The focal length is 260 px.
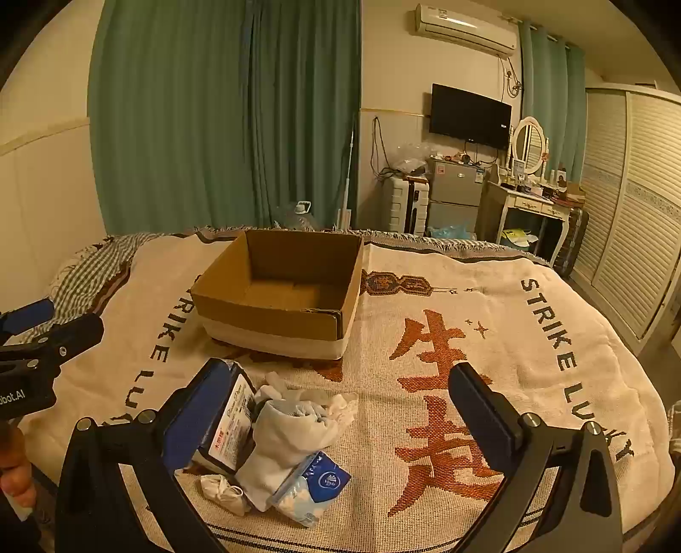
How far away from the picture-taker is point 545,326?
0.375 meters

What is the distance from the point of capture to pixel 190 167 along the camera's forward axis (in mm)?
1213

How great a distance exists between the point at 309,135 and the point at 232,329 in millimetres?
2059

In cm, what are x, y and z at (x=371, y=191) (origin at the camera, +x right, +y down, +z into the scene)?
(26.7, -79.7, 211.2)

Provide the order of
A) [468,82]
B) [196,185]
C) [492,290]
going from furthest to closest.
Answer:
[468,82], [196,185], [492,290]

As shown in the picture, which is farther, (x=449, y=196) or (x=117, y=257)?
(x=449, y=196)

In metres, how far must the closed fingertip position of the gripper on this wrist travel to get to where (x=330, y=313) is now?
0.168

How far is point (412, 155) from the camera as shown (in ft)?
5.555

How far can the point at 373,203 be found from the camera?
7.090 feet

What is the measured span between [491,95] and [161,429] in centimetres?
256.5

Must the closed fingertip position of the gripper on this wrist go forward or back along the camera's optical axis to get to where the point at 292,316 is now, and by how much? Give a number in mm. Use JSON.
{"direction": "forward", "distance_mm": 174}

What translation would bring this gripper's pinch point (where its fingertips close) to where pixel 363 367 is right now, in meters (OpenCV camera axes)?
(0.033, 0.079, 0.227)

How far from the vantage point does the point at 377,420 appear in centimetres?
28.3

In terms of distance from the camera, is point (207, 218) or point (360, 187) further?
point (360, 187)

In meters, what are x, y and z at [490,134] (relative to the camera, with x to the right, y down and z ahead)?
(1.256, -1.257, 1.654)

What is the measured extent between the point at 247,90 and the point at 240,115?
265 mm

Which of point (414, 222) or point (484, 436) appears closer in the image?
point (484, 436)

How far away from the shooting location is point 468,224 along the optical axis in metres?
1.776

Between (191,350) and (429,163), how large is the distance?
72.12 inches

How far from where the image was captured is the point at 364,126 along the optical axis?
183.8 cm

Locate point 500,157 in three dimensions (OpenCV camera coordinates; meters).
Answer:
(1.400, -1.116, 1.768)

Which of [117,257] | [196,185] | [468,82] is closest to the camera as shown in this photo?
[117,257]

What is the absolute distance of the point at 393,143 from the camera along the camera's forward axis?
1.876 m

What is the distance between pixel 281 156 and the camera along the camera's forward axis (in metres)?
2.027

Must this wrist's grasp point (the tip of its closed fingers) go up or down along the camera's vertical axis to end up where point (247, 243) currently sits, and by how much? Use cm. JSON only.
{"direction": "up", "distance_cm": 11.6}

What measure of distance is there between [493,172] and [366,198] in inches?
45.14

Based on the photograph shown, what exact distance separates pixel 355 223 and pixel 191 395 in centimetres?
228.3
